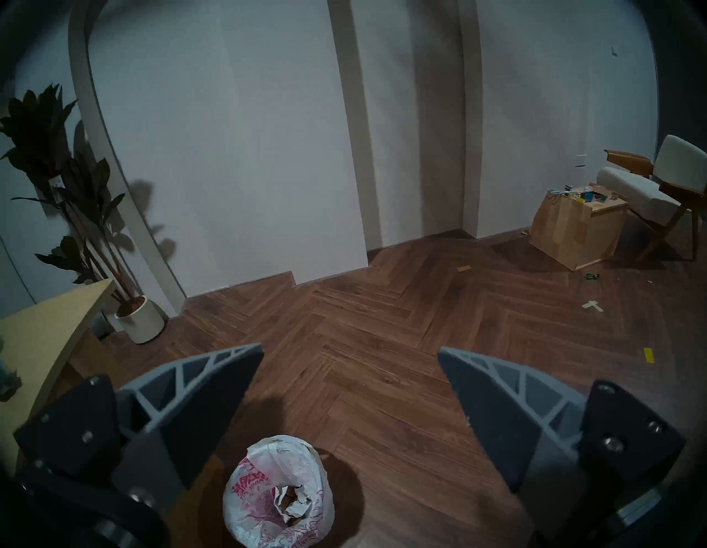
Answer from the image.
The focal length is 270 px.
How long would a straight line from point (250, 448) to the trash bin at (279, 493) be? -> approx. 159 mm
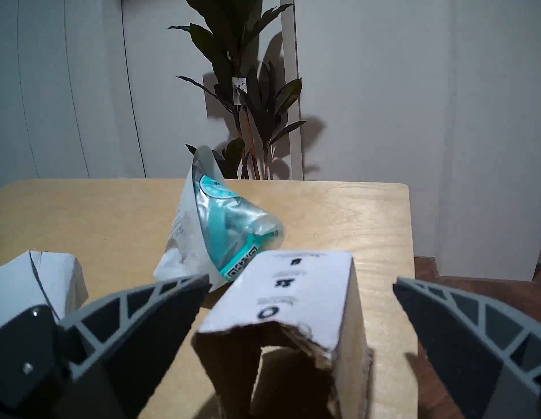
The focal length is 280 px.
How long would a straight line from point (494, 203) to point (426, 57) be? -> approx. 785 mm
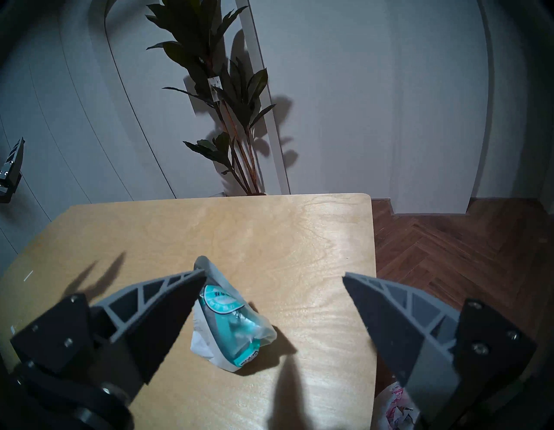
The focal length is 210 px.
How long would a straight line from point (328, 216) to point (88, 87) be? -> approx. 2304 mm
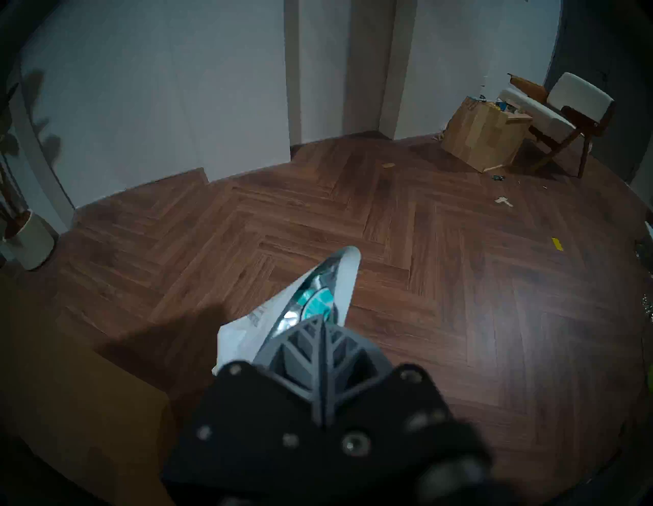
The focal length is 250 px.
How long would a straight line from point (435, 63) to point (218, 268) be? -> approx. 1812 mm
